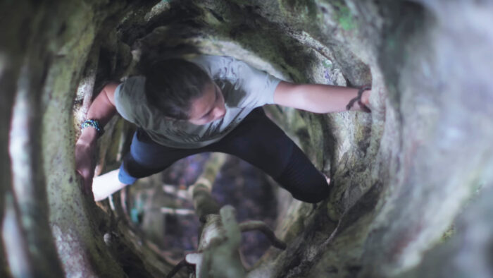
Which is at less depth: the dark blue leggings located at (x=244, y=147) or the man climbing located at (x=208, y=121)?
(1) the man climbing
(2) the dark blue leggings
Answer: (1) the man climbing
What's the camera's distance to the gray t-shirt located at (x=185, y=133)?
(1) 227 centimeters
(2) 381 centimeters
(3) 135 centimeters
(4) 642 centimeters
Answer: (3) 135 centimeters
